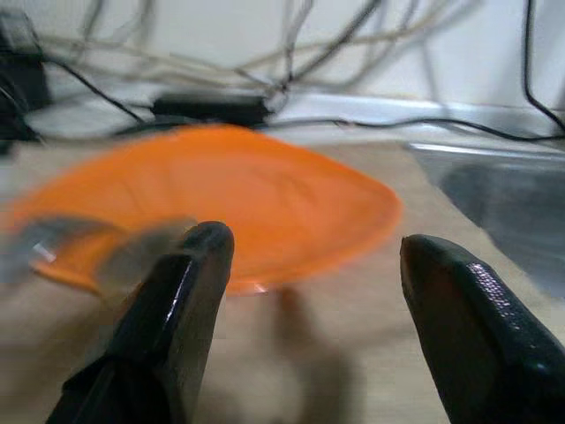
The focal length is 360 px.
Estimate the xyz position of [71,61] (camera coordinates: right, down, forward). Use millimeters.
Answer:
(-275, -195, 456)

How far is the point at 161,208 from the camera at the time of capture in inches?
9.14

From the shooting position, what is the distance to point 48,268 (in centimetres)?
17.2

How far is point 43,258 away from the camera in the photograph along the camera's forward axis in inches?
6.90

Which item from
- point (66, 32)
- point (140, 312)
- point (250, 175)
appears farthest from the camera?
point (66, 32)

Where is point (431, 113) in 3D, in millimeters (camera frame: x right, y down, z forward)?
(194, -134, 477)

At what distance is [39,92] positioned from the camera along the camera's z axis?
1.421 feet

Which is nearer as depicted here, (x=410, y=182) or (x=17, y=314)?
(x=17, y=314)

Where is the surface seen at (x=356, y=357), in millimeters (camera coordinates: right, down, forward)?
(27, 56, 139)

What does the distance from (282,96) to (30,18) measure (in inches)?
12.72

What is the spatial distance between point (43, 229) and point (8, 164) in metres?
0.165

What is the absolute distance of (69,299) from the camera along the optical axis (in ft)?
0.533

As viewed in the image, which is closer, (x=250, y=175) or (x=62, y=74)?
(x=250, y=175)

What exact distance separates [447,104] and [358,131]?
0.134 meters

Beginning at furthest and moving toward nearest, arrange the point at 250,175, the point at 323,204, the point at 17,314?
the point at 250,175 → the point at 323,204 → the point at 17,314

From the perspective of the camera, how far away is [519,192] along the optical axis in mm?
411

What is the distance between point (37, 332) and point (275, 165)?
211 mm

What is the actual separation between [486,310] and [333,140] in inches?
14.27

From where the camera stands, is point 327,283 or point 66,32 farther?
point 66,32

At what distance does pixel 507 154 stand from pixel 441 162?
0.094 meters

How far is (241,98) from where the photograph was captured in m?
0.441

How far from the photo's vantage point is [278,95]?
44.9 centimetres

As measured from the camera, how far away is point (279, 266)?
18.3 centimetres
